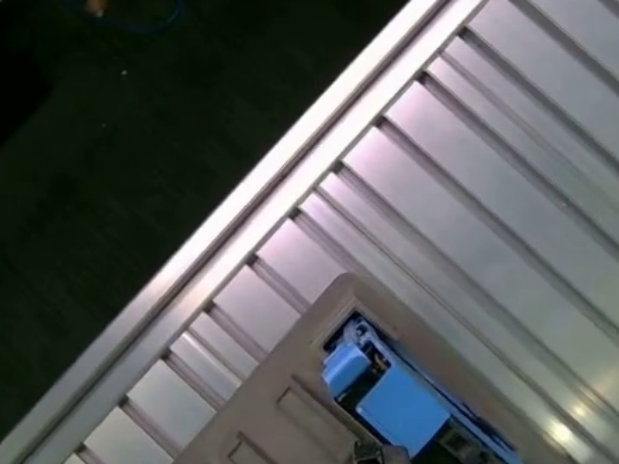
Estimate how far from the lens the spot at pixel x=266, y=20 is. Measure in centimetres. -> 118.6cm.
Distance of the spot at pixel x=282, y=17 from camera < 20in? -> No.
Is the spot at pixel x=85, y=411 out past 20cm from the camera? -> Yes.
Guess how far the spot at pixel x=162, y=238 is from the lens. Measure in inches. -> 46.3in.
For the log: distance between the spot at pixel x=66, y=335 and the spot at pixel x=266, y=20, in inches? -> 30.7in.
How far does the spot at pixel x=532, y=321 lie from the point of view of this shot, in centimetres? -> 33.9cm.
